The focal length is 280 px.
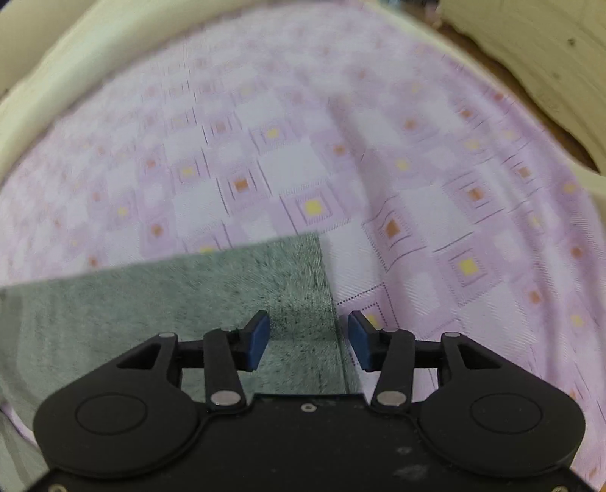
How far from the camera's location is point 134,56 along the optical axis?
35.3 centimetres

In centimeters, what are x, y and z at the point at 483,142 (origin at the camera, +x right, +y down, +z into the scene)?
(15.0, -9.2, 18.7)

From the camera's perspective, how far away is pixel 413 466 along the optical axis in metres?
0.035

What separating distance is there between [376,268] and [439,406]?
0.372 ft

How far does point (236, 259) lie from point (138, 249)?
0.087m

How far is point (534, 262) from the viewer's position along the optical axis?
5.61 inches

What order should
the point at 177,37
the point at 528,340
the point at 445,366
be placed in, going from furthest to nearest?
1. the point at 177,37
2. the point at 528,340
3. the point at 445,366

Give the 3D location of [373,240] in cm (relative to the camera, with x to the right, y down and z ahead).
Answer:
(4.1, -0.6, 16.6)

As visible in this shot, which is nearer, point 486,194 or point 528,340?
point 528,340

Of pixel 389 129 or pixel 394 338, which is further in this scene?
pixel 389 129

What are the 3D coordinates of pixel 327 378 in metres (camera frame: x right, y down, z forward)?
(0.011, 0.070, 0.140)

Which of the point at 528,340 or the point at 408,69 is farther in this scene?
the point at 408,69

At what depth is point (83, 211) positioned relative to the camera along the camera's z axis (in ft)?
0.706

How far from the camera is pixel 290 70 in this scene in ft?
0.814

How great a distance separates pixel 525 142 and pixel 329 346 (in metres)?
0.248

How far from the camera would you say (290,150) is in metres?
0.202

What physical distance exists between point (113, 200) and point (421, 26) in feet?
1.495

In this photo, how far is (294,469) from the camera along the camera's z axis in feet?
0.121

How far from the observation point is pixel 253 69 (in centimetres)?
25.8

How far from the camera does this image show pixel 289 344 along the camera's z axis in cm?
14.9

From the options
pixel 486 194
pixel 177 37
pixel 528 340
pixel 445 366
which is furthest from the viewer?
pixel 177 37

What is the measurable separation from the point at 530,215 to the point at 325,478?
21.5cm

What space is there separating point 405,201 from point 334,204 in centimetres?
4.8
